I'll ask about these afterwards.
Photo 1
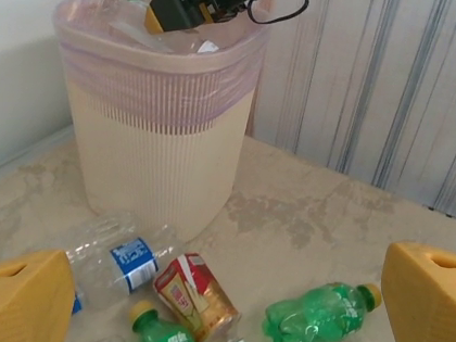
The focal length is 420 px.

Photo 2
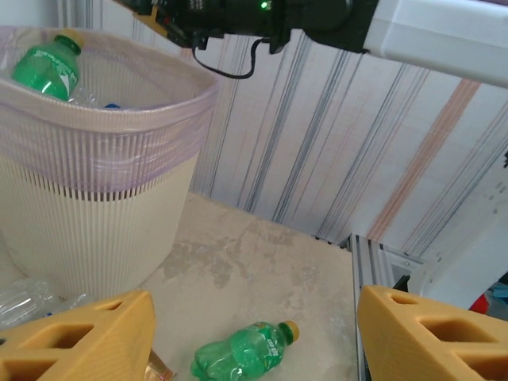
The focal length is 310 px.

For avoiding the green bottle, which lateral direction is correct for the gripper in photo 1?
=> left
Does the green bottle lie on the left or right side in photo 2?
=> left
